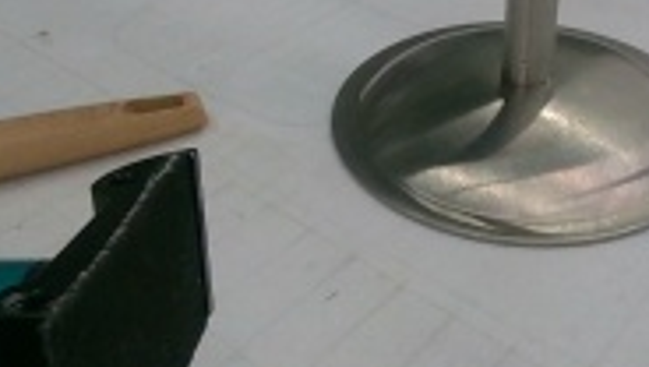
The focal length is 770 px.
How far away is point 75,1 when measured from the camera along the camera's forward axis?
1.306ft

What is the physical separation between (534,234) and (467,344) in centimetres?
4.7

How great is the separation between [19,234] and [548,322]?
0.560 feet

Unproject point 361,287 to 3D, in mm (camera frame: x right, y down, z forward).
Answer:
(12, 31, 230)

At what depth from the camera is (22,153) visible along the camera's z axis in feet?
0.914

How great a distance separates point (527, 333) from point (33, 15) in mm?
294

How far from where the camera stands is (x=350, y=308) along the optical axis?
0.224 metres

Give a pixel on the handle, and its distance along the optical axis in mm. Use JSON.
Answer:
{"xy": [19, 149], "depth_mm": 278}

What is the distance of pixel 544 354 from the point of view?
205 mm

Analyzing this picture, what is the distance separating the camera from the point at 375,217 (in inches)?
9.99

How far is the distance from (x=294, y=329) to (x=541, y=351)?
69mm

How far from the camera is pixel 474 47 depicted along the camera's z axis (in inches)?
12.68

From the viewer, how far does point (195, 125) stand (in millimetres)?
297

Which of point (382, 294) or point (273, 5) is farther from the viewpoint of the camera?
point (273, 5)

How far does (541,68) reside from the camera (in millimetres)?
278

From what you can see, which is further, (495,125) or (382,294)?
(495,125)

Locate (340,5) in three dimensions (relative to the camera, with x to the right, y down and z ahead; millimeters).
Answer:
(9, -88, 378)

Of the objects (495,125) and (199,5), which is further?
(199,5)
